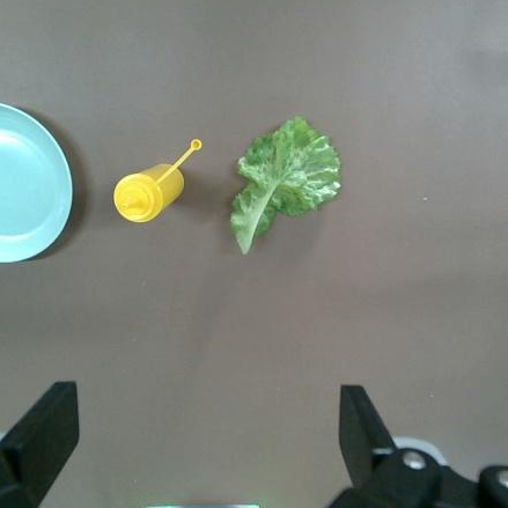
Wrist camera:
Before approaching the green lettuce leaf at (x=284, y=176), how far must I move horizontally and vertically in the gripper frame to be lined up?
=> 65mm right, 83mm up
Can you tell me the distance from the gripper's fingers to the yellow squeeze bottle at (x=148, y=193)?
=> about 284mm
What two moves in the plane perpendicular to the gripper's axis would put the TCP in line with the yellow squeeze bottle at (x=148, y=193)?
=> 74mm left, 65mm up
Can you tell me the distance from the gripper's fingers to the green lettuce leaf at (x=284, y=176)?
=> about 406mm
